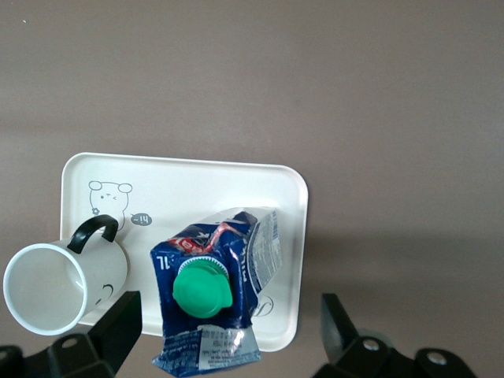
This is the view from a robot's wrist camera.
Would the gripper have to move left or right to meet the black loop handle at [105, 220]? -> left
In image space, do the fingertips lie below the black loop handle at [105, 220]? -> yes
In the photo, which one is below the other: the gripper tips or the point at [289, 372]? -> the point at [289, 372]
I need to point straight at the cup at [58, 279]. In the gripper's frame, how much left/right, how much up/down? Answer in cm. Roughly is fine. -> 22 left, then 7 down
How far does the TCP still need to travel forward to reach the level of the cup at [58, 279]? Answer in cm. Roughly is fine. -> 20
